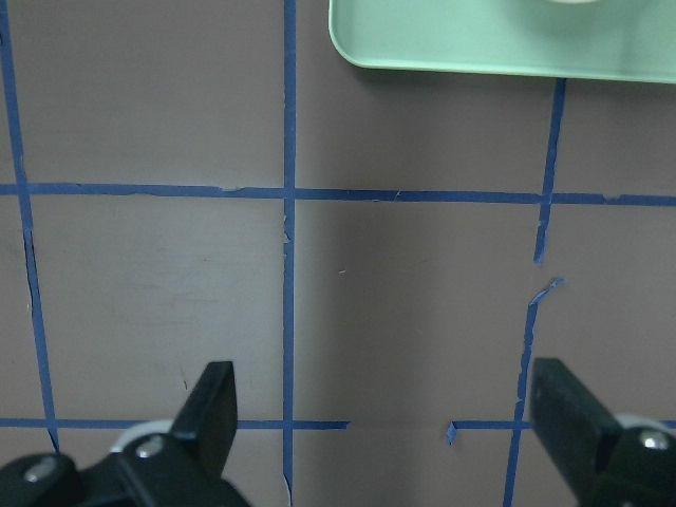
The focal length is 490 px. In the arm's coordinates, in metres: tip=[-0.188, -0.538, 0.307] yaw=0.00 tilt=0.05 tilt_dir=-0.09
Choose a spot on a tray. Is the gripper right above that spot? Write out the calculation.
Tray: at (606, 39)
Going straight down, the gripper lands at: (348, 223)
Error right in the image ≈ 0.228 m
Error up in the image ≈ 0.159 m
Image right, in the arm's axes = (cos(yaw), sin(yaw)) = (cos(0.00), sin(0.00)) = (1.000, 0.000)
Image up, in the arm's axes = (-sin(yaw), cos(yaw)) = (0.000, 1.000)
Move = error right × image right + error up × image up = 0.228 × (1.000, 0.000) + 0.159 × (0.000, 1.000) = (0.228, 0.159) m
New position = tip + move = (-0.188, -0.538) + (0.228, 0.159) = (0.040, -0.379) m
Distance to move = √(0.228² + 0.159²) = 0.278 m
Lined up (within 0.02 m)? 0.278 ≥ 0.02, so no
